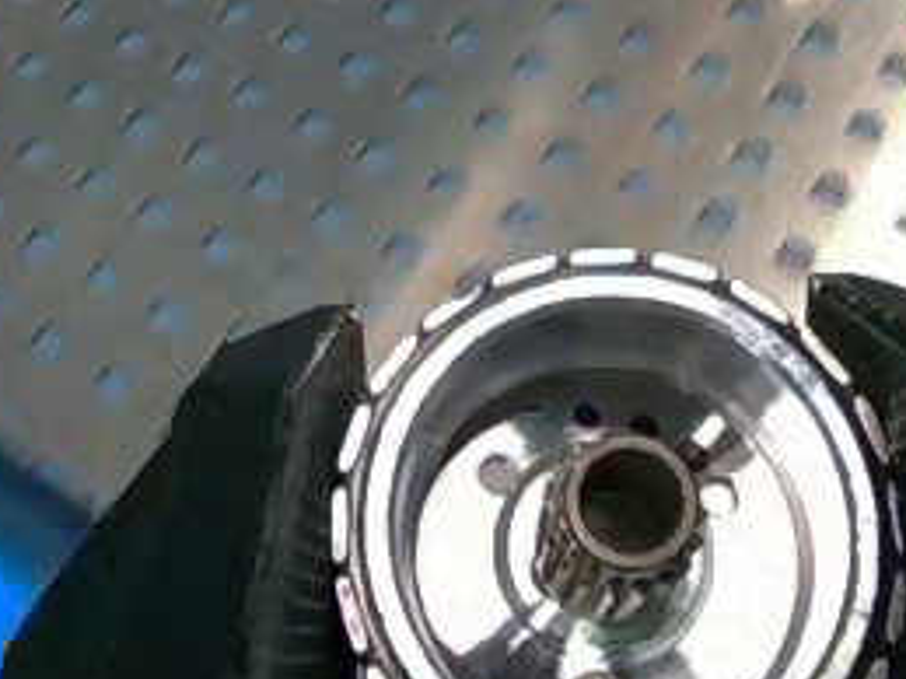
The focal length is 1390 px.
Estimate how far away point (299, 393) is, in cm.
9.0
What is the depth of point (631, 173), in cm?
24.9
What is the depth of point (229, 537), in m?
0.075
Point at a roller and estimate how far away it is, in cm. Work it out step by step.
Location: (617, 537)
Opposite edges: (340, 605), (885, 496)
Span in the image = sqrt((885 - 340)**2 + (605 - 496)**2) = 556 px
Real span ~ 3.6 cm
Distance = focal length * real span / span in the image = 1390 * 3.6 / 556 = 9.0 cm
